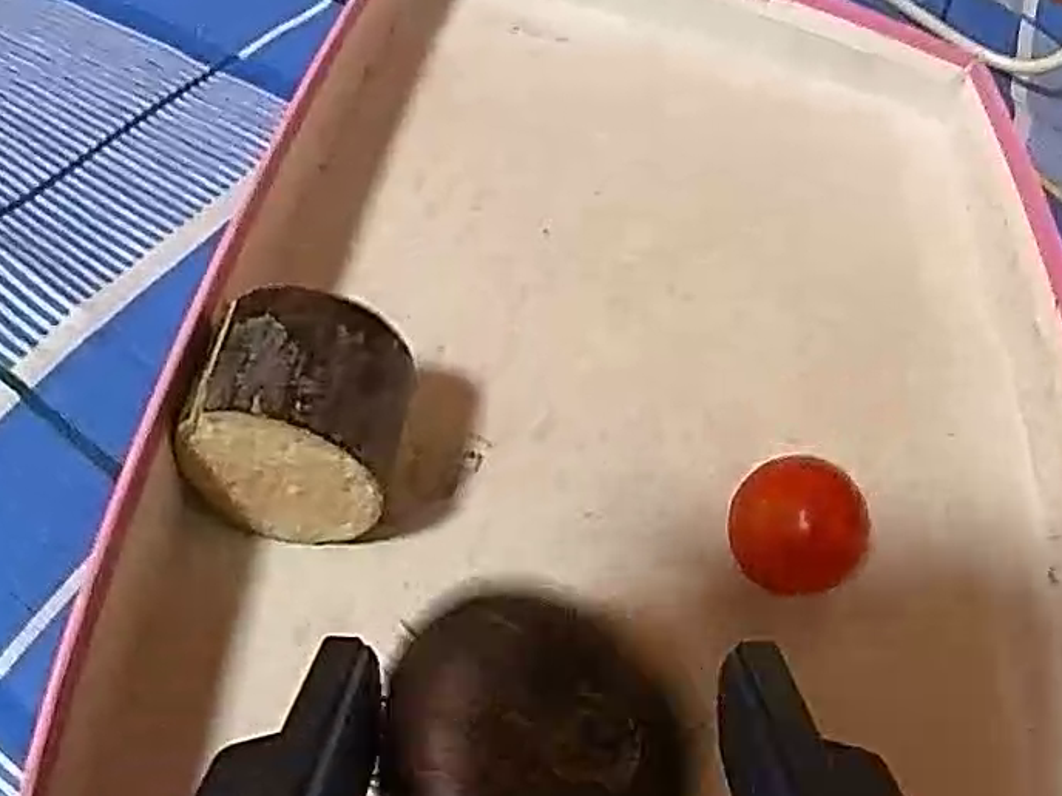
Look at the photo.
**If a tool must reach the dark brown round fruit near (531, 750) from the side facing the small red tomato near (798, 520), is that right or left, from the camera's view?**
Right

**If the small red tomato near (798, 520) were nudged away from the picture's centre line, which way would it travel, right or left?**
Right

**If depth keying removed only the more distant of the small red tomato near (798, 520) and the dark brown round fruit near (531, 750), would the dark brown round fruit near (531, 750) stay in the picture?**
Yes

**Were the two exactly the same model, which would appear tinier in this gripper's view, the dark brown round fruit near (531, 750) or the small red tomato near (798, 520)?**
The small red tomato

